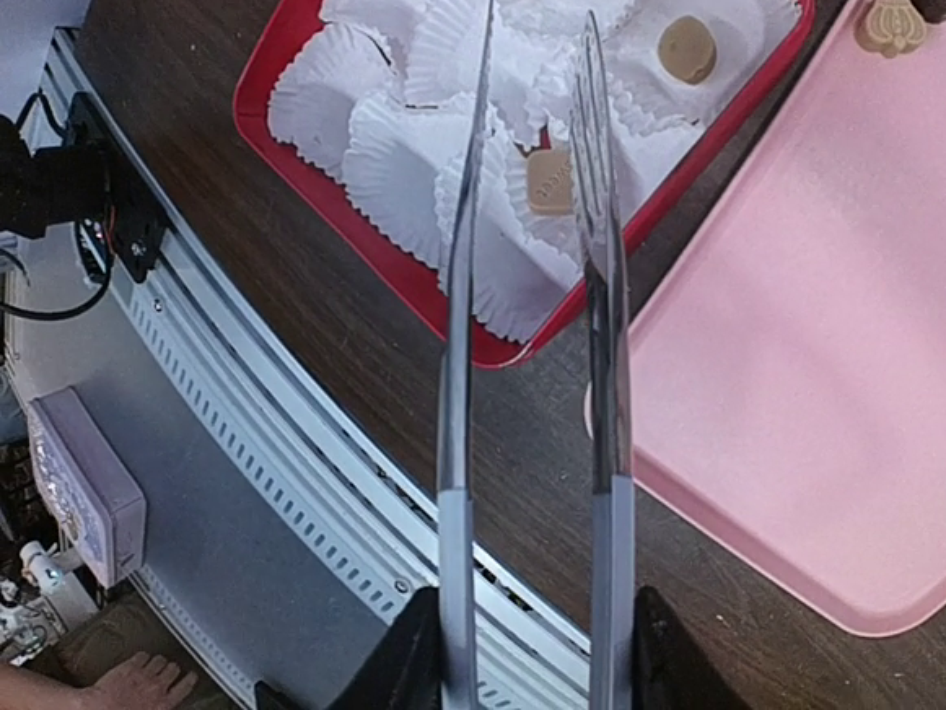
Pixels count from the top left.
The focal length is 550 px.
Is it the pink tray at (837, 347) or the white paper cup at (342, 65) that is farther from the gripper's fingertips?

the white paper cup

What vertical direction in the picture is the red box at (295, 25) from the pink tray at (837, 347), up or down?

up

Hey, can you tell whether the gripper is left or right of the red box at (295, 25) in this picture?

right

